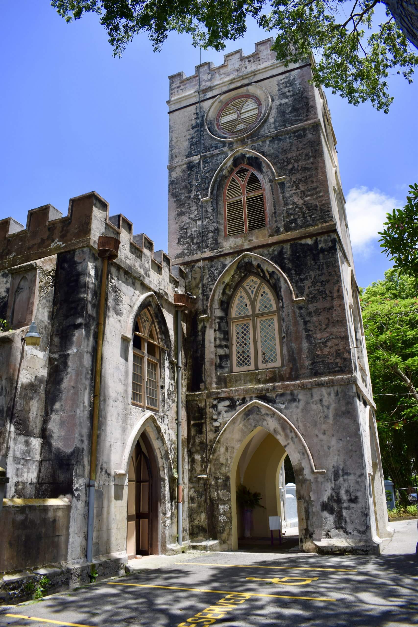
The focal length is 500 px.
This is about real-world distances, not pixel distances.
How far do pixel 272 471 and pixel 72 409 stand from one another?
10.2 m

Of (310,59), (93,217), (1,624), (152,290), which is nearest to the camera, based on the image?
(1,624)

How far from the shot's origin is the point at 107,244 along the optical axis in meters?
10.0

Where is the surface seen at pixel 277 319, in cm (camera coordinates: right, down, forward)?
(180, 17, 1299)

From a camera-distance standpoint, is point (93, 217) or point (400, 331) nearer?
point (93, 217)

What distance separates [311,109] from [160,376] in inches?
357

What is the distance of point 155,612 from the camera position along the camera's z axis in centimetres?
623

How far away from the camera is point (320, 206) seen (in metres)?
13.5

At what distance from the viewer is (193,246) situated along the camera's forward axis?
14.9 meters

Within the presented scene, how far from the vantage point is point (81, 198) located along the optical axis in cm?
1045

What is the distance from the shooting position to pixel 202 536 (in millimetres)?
11953

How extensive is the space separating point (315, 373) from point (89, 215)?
6.35m

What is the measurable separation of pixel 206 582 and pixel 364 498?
14.3ft

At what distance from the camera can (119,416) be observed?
9.91m

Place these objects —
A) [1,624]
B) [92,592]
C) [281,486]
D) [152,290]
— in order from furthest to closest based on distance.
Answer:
[281,486] → [152,290] → [92,592] → [1,624]

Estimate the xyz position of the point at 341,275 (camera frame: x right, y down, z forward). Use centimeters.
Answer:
(338, -96, 1262)

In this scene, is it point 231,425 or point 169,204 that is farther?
point 169,204

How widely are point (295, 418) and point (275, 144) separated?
8.18 meters

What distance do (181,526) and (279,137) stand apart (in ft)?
36.5

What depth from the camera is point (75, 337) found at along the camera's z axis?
933cm

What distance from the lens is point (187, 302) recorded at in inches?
529

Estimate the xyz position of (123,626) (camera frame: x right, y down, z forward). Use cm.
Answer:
(-99, 359, 569)

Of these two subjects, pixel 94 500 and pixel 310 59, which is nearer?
pixel 94 500
